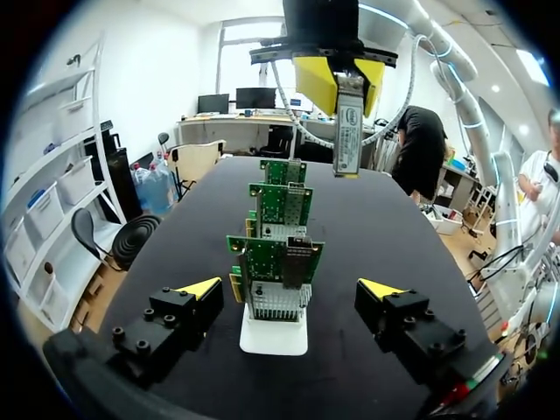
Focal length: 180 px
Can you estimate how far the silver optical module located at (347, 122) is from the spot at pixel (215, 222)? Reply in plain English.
The actual distance between the spot at pixel (215, 222) and the silver optical module located at (347, 122) is close to 33.2 centimeters.
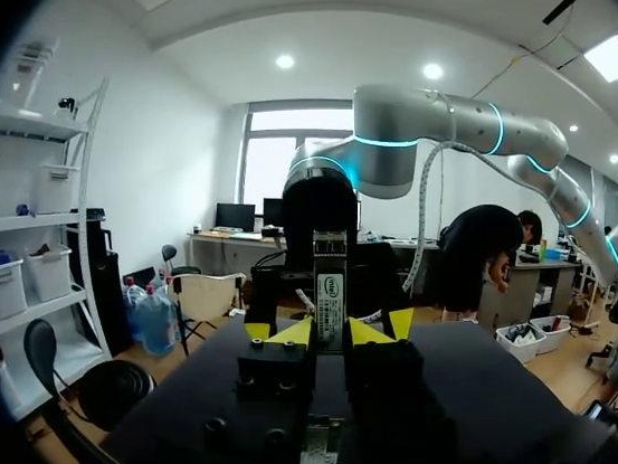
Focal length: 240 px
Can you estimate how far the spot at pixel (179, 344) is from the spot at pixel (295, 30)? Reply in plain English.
The actual distance between the spot at pixel (295, 30) and the spot at pixel (179, 344) is close to 273.5 centimeters.
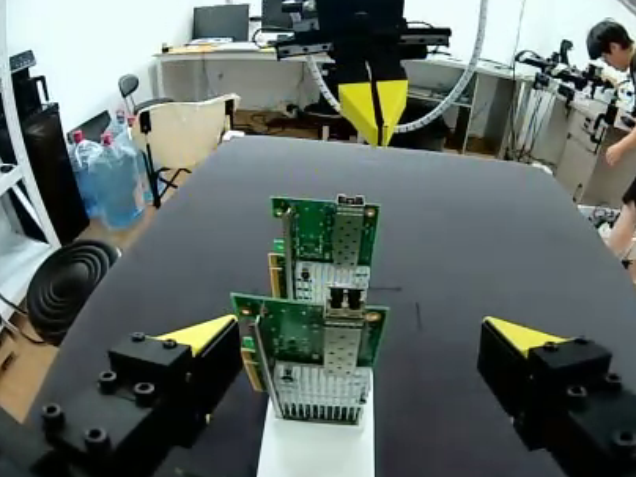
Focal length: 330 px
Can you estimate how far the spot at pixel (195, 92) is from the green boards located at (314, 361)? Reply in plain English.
The actual distance between the green boards located at (314, 361) and the spot at pixel (195, 92) is close to 336.1 centimeters.
